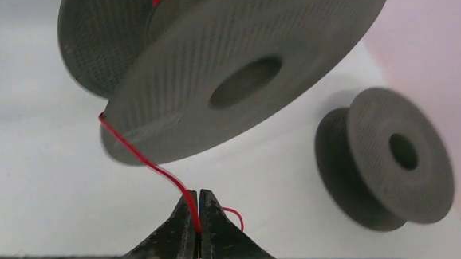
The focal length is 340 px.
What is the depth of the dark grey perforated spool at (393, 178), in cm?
42.8
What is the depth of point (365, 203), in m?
0.466
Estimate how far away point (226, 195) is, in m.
0.405
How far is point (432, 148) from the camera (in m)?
0.492
